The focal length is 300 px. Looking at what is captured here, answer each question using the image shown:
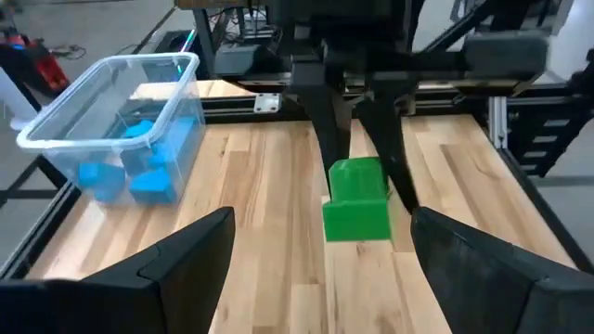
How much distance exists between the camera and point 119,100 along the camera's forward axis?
1.860 feet

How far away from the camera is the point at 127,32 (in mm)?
3255

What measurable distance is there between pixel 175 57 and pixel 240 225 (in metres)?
0.320

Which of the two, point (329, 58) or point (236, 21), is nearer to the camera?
point (329, 58)

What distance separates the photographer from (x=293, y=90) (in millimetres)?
177

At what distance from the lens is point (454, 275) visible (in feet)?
0.268

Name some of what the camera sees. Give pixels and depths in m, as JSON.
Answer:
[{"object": "block", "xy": [357, 197], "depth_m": 0.148}]

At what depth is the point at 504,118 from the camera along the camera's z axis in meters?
0.531

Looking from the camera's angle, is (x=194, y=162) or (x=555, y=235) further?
(x=194, y=162)

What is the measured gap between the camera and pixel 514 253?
2.76 inches

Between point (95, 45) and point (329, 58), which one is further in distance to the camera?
point (95, 45)

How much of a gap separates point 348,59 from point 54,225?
0.516 meters

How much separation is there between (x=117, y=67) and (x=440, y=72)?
58.1 centimetres

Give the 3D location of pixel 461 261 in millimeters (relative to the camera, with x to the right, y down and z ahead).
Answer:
(43, 24, 79)

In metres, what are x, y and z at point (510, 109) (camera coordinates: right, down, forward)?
(0.425, -0.122, 0.597)

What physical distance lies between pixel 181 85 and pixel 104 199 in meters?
0.220

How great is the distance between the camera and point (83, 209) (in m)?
0.484

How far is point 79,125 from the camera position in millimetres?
468
